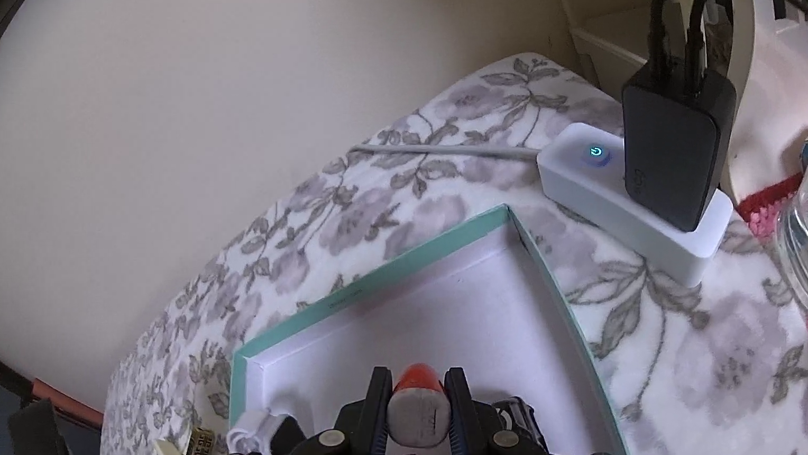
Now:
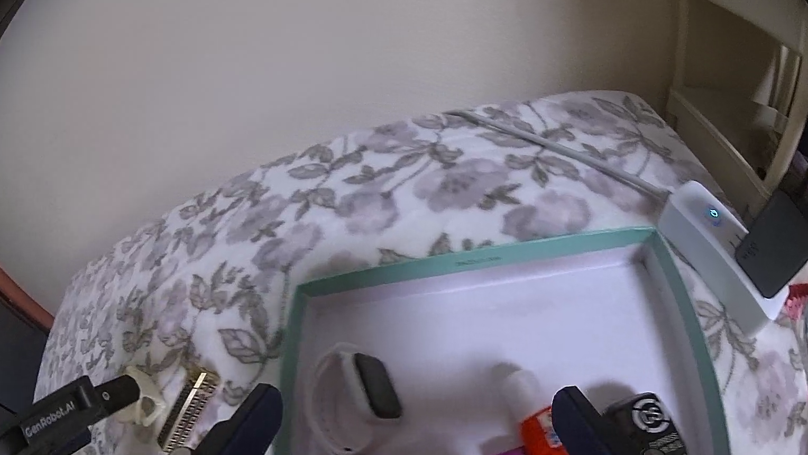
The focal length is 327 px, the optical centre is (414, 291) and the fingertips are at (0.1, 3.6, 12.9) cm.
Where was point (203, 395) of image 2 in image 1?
[203, 449]
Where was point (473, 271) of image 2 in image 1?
[350, 306]
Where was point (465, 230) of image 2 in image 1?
[355, 266]
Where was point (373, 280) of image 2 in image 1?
[284, 333]
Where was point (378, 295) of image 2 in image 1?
[293, 345]
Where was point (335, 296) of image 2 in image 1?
[265, 353]
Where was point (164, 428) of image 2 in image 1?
out of view
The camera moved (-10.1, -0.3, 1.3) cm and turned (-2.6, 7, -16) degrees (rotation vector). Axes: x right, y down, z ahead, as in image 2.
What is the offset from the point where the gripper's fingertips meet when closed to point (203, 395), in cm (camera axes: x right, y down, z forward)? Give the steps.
Match in image 1: (203, 449)
Lens distortion: too large to triangulate
Depth ≈ 20.0 cm
Right of the camera ≈ -15.9 cm
Down from the camera ≈ 7.9 cm
Offset = (right, down, depth) - fingertips = (-15.9, 7.9, 20.0) - (0.1, 3.6, 12.9) = (-16.0, 4.3, 7.1) cm
If I closed now, would that point be between the fingertips? no
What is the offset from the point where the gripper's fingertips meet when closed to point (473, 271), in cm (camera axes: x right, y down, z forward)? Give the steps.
Match in image 1: (350, 306)
Lens distortion: small
With the camera's turn undone = (350, 306) rotated by (2.6, -7, 16) degrees = (308, 267)
Shift in x = 308 - 473 = -165 px
Pixels from centre = 308 - 414 = -106 px
Depth = (focal length * move right - pixels from centre * move ahead) / shift = (327 * (-10.1) - (-106) * 1.3) / (-165) = (-3302.7 - (-137.8)) / (-165) = -3164.9 / (-165) = 19.2 cm
Right of the camera = (x - centre x) * depth / focal length = (473 - 414) * 19.2 / 327 = 3.5 cm
Down from the camera = (y - centre y) * depth / focal length = (271 - 291) * 19.2 / 327 = -1.2 cm
Offset = (right, down, depth) - fingertips = (3.5, -1.2, 19.2) - (0.1, 3.6, 12.9) = (3.4, -4.8, 6.3) cm
If I closed now, would that point be between the fingertips? no
